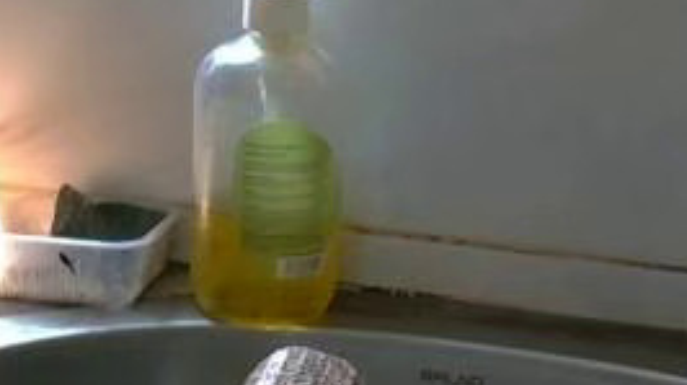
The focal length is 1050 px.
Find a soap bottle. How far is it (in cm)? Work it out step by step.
Location: (264, 176)
Endpoints: (194, 111), (324, 111)
Span in the image = 324 - 194 = 130 px
Actual span ≈ 5.7 cm
Depth = focal length * actual span / span in the image = 1050 * 5.7 / 130 = 46.0 cm
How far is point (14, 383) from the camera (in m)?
0.43
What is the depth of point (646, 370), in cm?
47.8
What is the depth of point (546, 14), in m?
0.49
